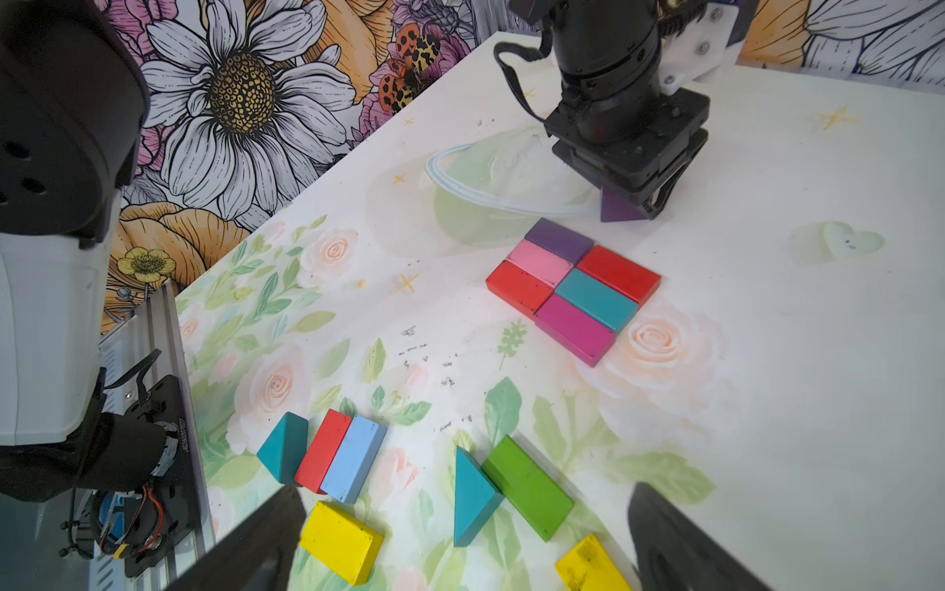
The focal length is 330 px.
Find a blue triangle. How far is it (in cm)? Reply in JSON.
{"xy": [280, 454], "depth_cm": 28.0}
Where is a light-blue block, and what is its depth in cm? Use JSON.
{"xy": [342, 483], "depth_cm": 26.4}
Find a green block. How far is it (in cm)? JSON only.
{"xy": [529, 489], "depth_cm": 22.2}
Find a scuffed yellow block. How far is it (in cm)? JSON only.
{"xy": [339, 540], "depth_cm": 24.4}
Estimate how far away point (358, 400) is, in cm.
31.5
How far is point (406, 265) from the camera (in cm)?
38.2
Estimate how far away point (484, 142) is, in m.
0.448
